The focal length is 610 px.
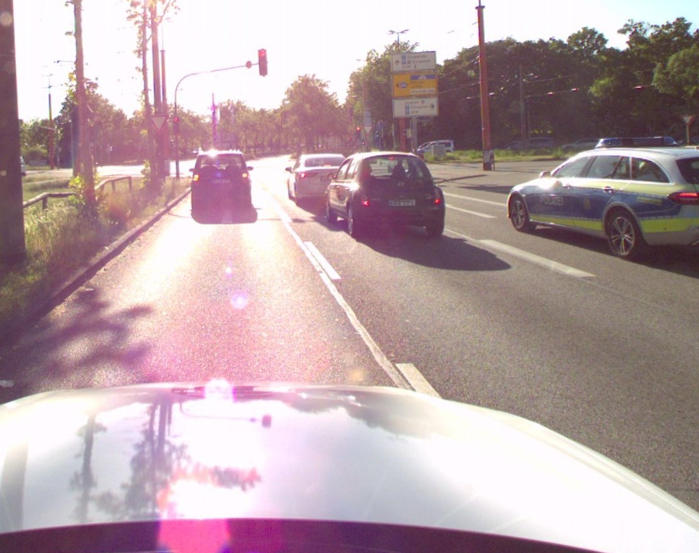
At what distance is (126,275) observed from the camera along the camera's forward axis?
7431 millimetres

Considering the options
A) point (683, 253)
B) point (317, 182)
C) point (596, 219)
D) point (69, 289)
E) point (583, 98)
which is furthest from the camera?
point (583, 98)

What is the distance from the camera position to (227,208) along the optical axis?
16.6 metres

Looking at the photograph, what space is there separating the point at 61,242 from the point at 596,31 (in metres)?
82.8

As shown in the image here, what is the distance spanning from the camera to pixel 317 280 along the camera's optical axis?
24.3 ft

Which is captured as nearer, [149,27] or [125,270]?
[125,270]

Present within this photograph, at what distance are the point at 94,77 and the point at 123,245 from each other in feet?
12.9

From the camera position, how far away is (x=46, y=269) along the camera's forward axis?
22.5 ft

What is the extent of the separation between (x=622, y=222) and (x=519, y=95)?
69006 millimetres

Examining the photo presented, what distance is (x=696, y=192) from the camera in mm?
8074

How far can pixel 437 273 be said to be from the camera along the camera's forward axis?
8030mm

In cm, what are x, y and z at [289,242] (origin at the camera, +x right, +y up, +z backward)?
(-107, 56, -1048)

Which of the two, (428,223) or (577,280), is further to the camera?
(428,223)

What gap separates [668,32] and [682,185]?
79.3 m

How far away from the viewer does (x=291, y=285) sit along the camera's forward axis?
7.31 meters

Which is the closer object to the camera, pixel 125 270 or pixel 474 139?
pixel 125 270

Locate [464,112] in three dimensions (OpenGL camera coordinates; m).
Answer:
(13.80, 19.98, -77.51)

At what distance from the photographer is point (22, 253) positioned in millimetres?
6953

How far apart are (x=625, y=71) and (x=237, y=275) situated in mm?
79384

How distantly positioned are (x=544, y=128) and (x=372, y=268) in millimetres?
75087

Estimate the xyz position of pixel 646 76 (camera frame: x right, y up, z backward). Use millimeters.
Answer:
(36684, 25401, -83782)

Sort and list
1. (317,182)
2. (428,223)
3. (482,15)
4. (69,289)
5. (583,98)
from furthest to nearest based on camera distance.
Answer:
(583,98), (482,15), (317,182), (428,223), (69,289)

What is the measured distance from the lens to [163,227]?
12.4m
